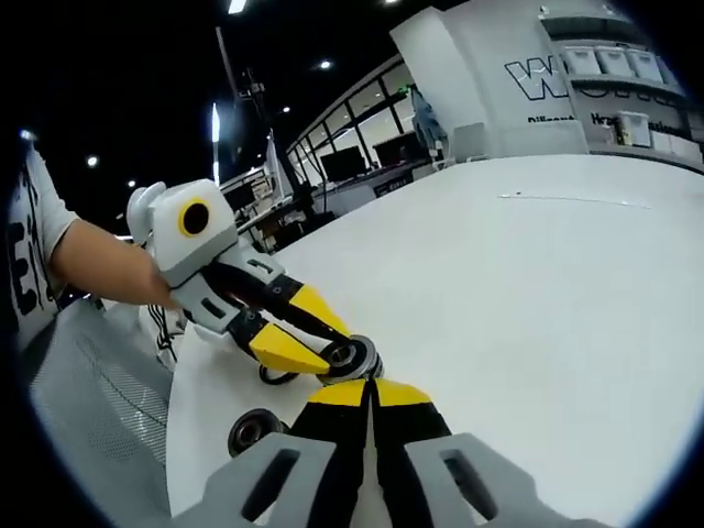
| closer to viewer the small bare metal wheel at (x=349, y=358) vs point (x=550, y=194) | The small bare metal wheel at (x=349, y=358) |
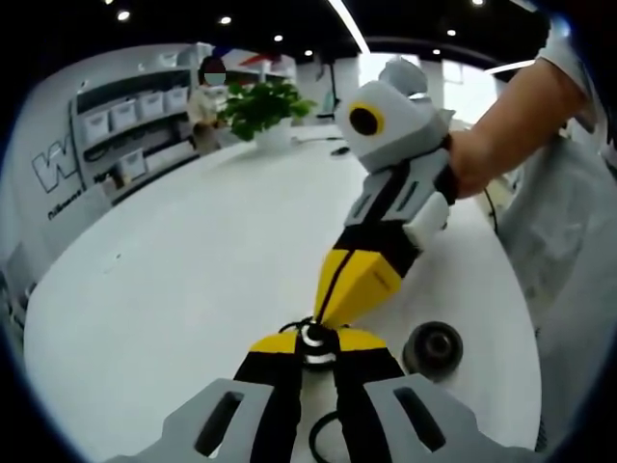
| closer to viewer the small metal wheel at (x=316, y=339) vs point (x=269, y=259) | The small metal wheel at (x=316, y=339) |
